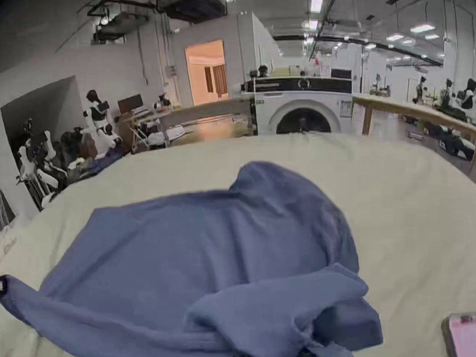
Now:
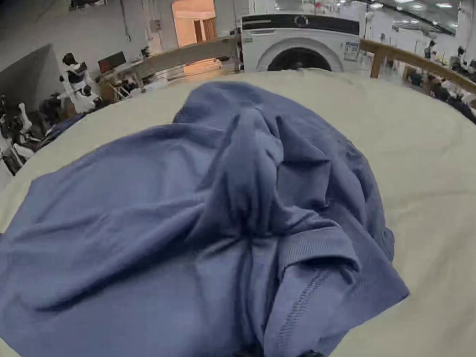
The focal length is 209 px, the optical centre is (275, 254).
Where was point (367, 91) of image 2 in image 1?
[356, 153]
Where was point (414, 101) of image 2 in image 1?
[395, 155]
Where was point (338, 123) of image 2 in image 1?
[332, 189]
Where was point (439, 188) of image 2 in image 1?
[392, 225]
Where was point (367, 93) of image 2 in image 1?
[357, 155]
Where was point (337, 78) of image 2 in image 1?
[334, 144]
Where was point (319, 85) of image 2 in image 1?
[321, 154]
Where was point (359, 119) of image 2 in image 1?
[346, 184]
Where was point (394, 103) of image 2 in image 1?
[376, 162]
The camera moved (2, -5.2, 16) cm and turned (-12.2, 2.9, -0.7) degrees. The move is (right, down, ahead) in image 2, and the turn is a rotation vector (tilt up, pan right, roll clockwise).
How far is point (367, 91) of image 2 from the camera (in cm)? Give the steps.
Match in image 1: (356, 153)
Lens distortion: too large to triangulate
Estimated depth ≈ 36.4 cm
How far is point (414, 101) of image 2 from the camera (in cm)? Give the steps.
Match in image 1: (395, 155)
Lens distortion: too large to triangulate
Estimated depth ≈ 37.7 cm
